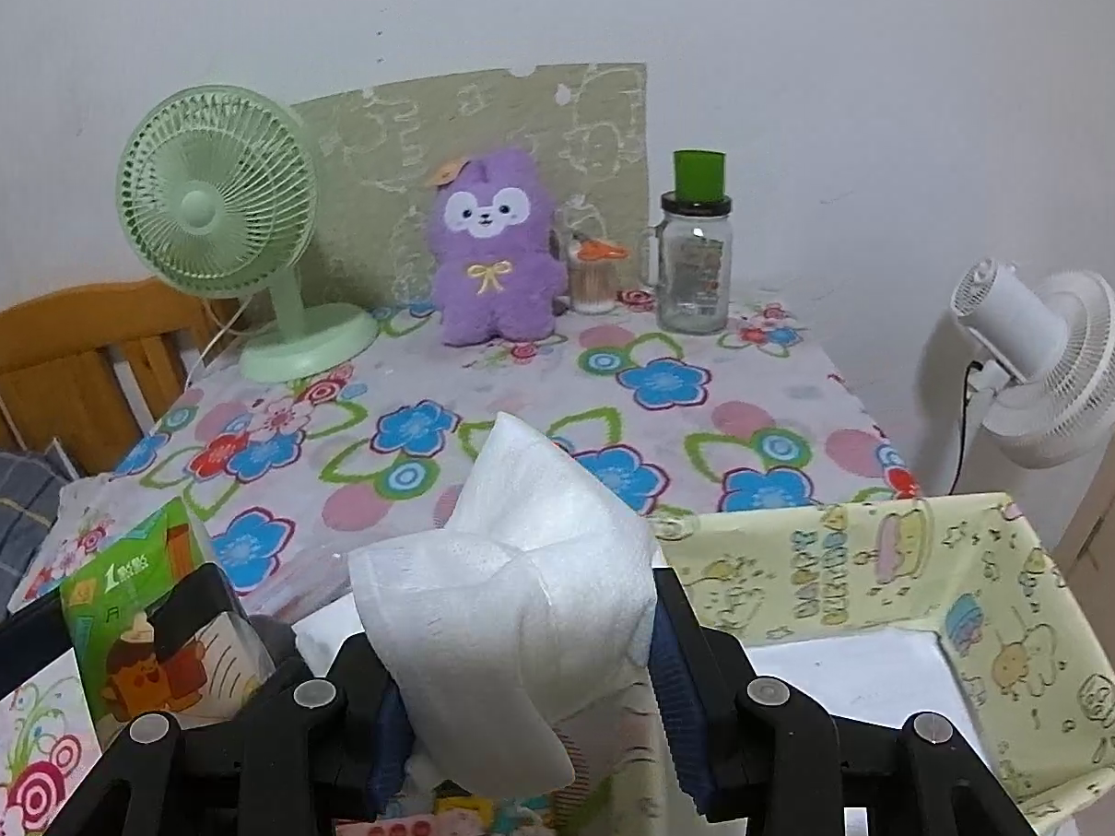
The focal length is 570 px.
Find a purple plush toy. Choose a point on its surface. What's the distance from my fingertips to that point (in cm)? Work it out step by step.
Where the fingertips would meet: pixel (544, 597), depth ≈ 12.9 cm
Purple plush toy: pixel (493, 251), depth ≈ 55.3 cm
Forward = object depth − fingertip depth = 55.3 − 12.9 = 42.4 cm
Right of the fingertips ≈ -4.8 cm
Down from the fingertips ≈ -22.9 cm
Straight-line distance = √(forward² + right² + down²) = √(42.4² + (-4.8)² + (-22.9)²) = 48.4 cm
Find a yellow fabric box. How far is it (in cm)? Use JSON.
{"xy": [1005, 640], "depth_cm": 19.0}
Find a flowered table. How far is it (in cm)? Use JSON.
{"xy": [637, 380], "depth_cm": 50.4}
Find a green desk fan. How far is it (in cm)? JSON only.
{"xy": [221, 224], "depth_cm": 42.6}
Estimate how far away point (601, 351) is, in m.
0.555
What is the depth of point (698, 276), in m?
0.530
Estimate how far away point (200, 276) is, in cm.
46.1
